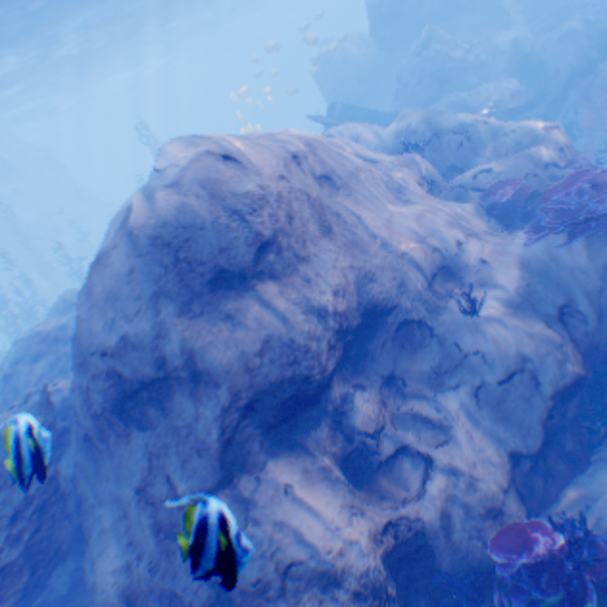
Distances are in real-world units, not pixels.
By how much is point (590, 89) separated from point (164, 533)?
18.1m

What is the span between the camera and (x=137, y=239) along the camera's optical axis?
7470 millimetres

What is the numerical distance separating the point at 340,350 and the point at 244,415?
164 centimetres

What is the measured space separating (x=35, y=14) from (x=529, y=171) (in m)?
22.8

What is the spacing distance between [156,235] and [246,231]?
1.02 m

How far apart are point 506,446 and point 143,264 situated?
5.06 m

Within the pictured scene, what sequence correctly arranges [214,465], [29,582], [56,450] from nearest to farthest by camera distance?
[214,465]
[29,582]
[56,450]

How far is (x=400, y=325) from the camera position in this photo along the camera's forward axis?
890 centimetres

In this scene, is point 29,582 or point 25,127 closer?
point 29,582

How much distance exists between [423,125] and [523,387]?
24.9 feet

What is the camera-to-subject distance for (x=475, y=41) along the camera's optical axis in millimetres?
24236

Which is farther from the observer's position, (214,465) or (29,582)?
(29,582)

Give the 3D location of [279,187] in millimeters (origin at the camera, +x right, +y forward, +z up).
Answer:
(-299, 8340, 1607)

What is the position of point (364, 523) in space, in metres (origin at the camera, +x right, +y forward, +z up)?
(0.72, 7.15, -2.30)

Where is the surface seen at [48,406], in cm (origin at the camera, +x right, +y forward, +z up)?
(-321, 901, -121)

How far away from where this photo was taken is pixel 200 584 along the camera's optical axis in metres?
7.71

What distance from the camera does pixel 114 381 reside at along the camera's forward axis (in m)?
7.64

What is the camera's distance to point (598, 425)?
348 inches

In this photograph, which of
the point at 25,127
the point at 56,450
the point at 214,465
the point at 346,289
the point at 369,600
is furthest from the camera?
the point at 25,127

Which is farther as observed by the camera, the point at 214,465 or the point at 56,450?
the point at 56,450

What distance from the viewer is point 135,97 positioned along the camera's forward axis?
78209mm

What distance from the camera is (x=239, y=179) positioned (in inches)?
311

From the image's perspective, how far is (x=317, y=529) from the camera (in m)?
7.03
